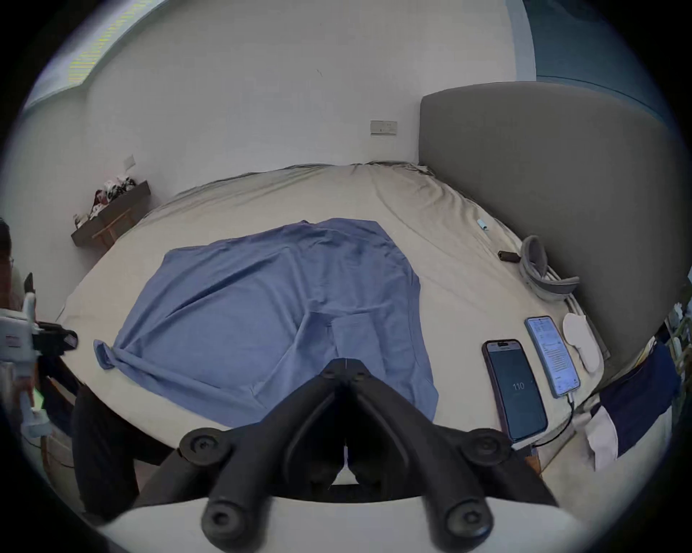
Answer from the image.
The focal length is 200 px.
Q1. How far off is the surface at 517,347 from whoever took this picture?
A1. 24.5 cm

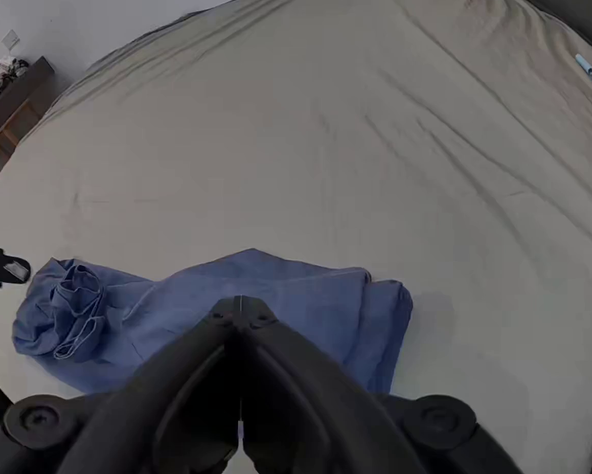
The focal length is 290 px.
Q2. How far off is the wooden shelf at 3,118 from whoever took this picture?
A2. 90.5 cm

